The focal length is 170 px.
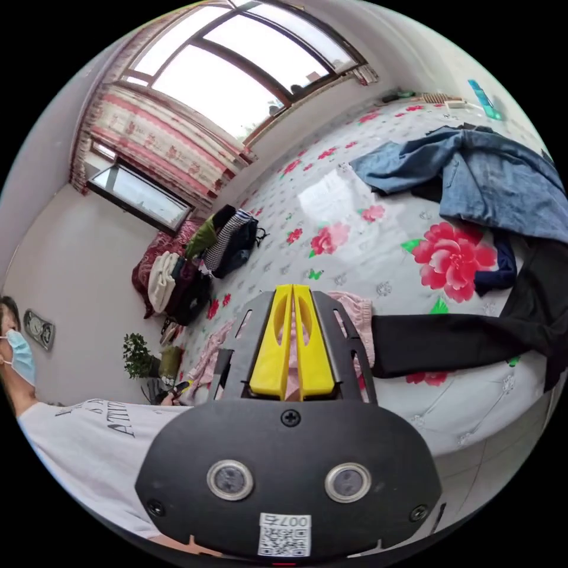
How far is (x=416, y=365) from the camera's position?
0.819ft

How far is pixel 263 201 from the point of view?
135.7 centimetres

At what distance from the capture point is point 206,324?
106.0 cm

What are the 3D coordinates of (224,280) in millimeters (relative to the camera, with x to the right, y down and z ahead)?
(-432, -63, 1150)

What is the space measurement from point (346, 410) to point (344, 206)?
734 millimetres

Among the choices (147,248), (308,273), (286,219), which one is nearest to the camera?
(308,273)

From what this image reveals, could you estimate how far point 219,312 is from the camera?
0.983 metres

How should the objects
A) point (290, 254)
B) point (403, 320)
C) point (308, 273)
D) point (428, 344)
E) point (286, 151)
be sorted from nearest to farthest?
1. point (428, 344)
2. point (403, 320)
3. point (308, 273)
4. point (290, 254)
5. point (286, 151)

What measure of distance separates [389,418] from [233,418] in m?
0.054

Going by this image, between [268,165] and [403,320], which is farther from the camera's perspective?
[268,165]

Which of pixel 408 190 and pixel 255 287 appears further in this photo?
pixel 255 287

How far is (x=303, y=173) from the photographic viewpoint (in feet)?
3.528

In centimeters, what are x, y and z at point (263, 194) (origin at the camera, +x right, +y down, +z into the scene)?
(-20.1, -90.3, 144.6)

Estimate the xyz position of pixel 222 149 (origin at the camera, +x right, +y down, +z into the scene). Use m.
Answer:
(-0.697, -1.572, 1.405)

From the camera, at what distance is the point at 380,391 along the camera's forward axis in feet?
0.946

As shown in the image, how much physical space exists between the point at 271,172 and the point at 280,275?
159.9cm

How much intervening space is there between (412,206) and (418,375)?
0.491m

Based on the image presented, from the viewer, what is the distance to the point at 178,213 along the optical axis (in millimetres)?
2095

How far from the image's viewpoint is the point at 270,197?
1.285m

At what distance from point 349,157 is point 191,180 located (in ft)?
6.218

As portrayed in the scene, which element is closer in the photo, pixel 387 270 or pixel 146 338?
pixel 387 270

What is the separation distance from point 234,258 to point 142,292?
175.9 centimetres

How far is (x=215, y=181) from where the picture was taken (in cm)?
173.8
